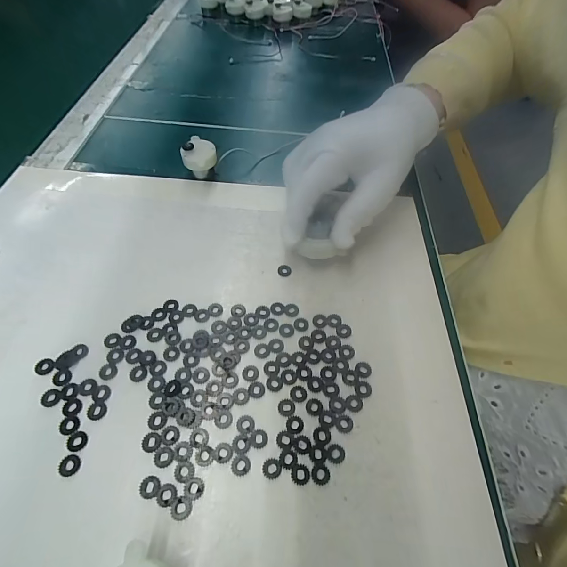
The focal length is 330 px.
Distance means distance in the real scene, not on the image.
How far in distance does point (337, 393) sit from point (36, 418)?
18.0cm

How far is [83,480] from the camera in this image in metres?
0.180

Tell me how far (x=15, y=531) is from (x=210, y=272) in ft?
0.597

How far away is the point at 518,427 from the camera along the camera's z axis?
21.8 centimetres

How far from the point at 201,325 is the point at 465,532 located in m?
0.193

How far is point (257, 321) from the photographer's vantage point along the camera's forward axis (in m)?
0.240

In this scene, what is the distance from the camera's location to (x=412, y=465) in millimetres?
189

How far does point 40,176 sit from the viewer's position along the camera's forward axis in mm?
313

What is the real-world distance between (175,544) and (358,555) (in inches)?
3.59

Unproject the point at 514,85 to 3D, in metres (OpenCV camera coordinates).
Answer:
(0.229, -0.196, 0.330)

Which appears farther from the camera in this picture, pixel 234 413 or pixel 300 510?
pixel 234 413

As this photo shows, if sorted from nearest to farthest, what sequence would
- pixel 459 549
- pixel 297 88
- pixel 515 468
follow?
pixel 459 549, pixel 515 468, pixel 297 88

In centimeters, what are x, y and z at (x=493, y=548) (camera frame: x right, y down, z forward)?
(10.8, 13.6, 17.1)

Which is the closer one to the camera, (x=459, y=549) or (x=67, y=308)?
(x=459, y=549)

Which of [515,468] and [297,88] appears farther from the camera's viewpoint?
[297,88]

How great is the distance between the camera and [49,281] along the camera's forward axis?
0.248m

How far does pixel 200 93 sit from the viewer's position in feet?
1.364

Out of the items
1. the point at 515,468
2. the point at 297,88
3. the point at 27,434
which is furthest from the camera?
the point at 297,88

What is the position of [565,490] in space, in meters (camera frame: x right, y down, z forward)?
(0.161, 0.118, 0.190)

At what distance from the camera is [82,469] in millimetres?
183

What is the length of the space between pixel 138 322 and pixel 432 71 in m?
0.316

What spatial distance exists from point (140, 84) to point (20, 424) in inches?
16.14

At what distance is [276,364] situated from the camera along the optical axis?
223 millimetres
